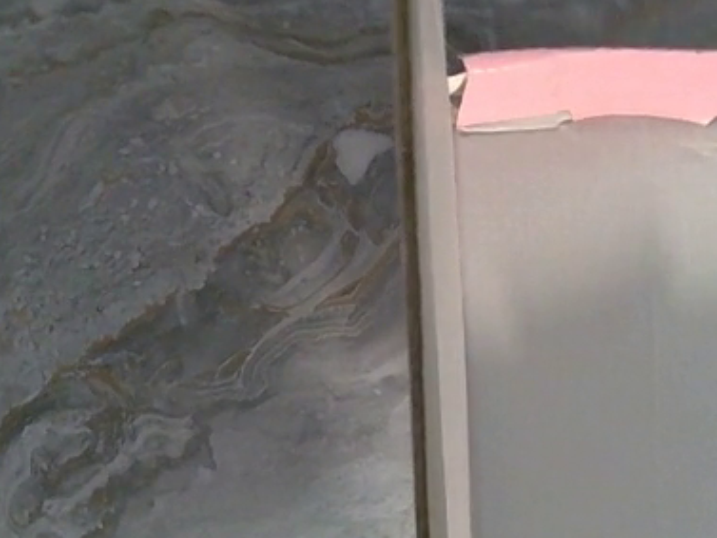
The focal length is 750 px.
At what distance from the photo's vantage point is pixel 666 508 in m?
0.25

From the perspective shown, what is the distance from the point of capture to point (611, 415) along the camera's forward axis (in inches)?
9.76

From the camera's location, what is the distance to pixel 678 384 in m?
0.25

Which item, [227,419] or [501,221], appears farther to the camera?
[227,419]

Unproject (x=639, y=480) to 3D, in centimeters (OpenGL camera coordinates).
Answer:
(9.8, -7.4, -24.8)

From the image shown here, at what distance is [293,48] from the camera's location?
28.6 centimetres

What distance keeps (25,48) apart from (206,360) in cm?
13.9

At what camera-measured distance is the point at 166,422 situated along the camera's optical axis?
29.9 cm

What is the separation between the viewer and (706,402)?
0.814 feet

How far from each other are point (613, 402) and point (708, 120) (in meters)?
0.10

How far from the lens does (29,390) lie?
0.31 metres

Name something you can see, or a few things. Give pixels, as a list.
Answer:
- upright side wall [423,335]

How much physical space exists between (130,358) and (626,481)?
0.20 metres

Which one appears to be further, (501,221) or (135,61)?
(135,61)

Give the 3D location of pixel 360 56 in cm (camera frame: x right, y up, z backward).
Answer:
(0.1, 7.7, -28.1)

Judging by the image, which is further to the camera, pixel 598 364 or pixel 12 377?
pixel 12 377

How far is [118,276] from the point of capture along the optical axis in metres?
0.30

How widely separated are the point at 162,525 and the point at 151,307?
0.09 meters
